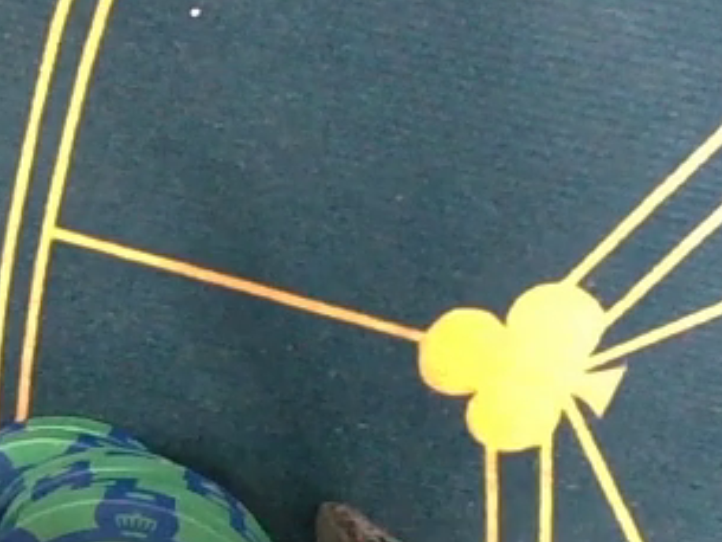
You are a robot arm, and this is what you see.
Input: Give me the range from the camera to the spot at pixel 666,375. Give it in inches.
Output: It's roughly 6 inches from the lens.
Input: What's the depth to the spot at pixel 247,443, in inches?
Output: The spot at pixel 247,443 sits about 6 inches away.
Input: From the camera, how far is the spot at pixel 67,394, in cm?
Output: Somewhere near 14 centimetres.
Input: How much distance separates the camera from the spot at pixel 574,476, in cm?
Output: Somewhere near 15 centimetres.
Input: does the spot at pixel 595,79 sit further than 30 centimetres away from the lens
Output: no
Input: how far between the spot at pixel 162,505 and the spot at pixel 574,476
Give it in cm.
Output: 6 centimetres
